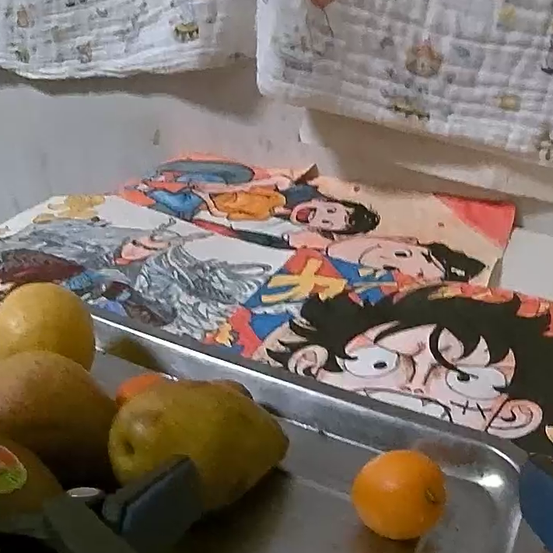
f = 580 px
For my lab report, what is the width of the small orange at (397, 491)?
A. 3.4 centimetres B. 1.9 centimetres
A.
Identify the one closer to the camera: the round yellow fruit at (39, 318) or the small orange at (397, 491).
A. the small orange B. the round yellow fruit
A.
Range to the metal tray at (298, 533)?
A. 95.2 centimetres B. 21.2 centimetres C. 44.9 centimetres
B.
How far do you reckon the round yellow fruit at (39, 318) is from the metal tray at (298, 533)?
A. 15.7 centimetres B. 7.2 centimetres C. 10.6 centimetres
A.
